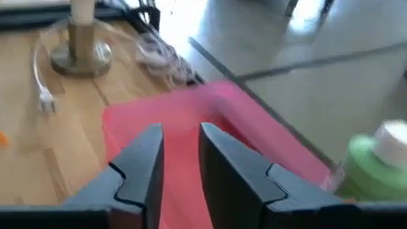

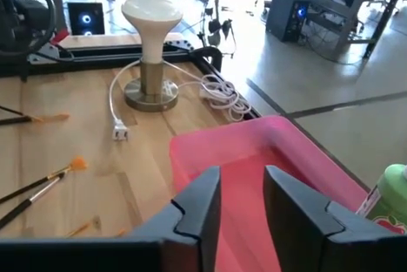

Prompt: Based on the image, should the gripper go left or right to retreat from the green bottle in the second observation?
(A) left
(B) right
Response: (A)

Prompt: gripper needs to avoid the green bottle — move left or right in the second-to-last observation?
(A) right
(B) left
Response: (B)

